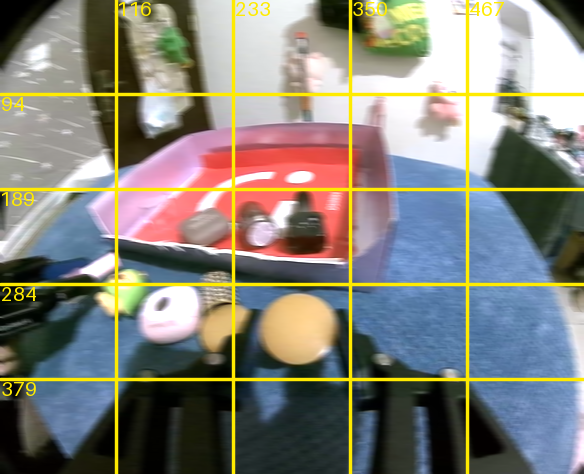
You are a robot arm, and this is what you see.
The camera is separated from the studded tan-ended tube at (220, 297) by 5.7 in.
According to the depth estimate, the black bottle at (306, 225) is 7.7 in from the camera.
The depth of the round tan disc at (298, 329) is 4.1 in.
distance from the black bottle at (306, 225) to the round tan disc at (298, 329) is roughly 4.2 in
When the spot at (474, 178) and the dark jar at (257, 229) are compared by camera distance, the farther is the spot at (474, 178).
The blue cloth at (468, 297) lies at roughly 5.7 in from the camera.
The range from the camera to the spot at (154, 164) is 11.7 in.
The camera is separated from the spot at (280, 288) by 6.9 in.
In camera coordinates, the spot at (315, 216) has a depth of 8.0 in.
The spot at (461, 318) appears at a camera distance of 5.2 in.
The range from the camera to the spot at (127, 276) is 6.3 in.
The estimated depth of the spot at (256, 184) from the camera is 12.2 in.
